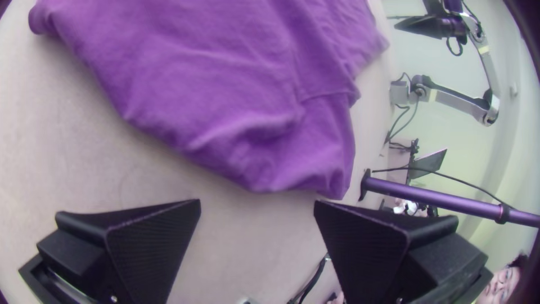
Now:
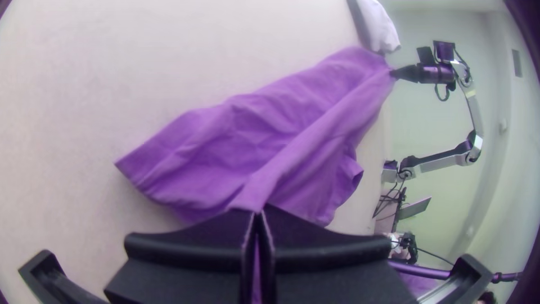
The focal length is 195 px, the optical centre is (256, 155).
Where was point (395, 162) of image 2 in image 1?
[404, 81]
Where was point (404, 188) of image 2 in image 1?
[416, 139]
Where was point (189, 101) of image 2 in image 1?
out of view
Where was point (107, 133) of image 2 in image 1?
out of view
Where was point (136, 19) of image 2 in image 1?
out of view
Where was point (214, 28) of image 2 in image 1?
out of view
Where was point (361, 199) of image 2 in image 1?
[366, 91]
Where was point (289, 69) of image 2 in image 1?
out of view
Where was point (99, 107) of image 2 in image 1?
out of view
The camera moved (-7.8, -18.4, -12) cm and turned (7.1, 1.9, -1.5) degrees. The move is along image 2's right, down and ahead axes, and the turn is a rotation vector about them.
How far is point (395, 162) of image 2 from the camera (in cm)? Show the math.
Match in image 1: (404, 81)
Lens distortion: too large to triangulate
Estimated depth ≈ 59.8 cm
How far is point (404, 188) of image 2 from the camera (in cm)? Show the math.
Match in image 1: (416, 139)
Lens distortion: too large to triangulate
Estimated depth ≈ 100.2 cm
